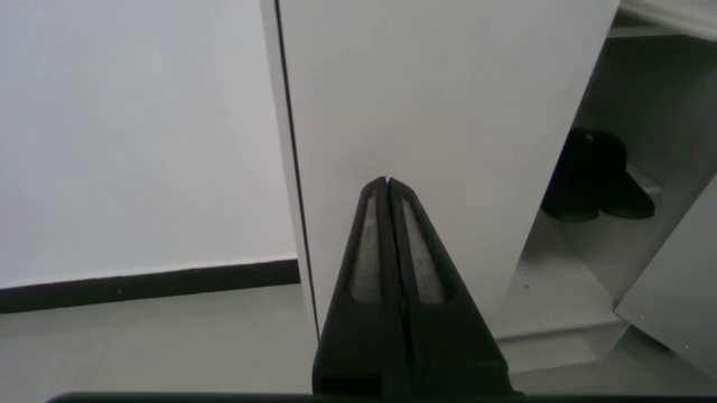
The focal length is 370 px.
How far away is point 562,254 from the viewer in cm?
74.5

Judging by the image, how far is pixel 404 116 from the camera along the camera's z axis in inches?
12.15

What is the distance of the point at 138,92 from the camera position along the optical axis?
1.906 ft

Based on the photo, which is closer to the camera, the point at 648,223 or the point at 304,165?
the point at 304,165

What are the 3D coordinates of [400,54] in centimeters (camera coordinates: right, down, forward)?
(3.3, -11.5, 27.6)

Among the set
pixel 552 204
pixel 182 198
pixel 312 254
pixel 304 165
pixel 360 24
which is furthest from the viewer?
pixel 182 198

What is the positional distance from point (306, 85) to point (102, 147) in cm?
53.3

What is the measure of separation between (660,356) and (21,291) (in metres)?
1.36

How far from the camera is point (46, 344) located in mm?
768

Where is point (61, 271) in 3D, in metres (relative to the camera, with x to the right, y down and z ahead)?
(-0.636, 0.142, 0.778)

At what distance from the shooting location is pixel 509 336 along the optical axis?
0.62 meters

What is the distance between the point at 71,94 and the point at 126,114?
3.09 inches

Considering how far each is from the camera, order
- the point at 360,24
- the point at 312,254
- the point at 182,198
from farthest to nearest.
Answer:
the point at 182,198 → the point at 312,254 → the point at 360,24

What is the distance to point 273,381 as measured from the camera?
0.70m

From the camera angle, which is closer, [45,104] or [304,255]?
[304,255]

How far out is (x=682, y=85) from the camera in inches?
20.04

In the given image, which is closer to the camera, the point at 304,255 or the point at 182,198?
the point at 304,255

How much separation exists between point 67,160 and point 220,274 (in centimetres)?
36.1

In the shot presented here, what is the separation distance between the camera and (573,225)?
75.4 cm

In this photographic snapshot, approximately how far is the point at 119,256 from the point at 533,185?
80.9 centimetres

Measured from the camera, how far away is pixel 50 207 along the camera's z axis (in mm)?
686

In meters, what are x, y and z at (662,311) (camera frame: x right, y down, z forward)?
(0.482, 0.168, 0.568)

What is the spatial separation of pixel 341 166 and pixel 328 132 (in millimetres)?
35
